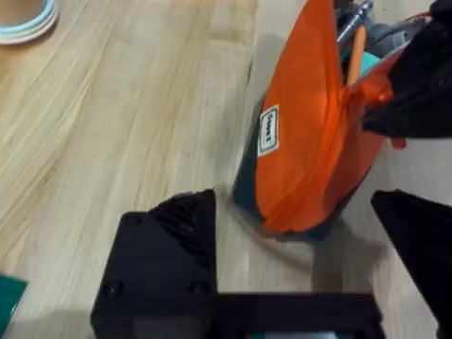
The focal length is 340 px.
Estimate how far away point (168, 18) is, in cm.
34.7
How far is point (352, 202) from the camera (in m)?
0.28
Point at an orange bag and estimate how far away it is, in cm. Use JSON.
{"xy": [302, 172], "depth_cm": 21.3}
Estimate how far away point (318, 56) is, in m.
0.23
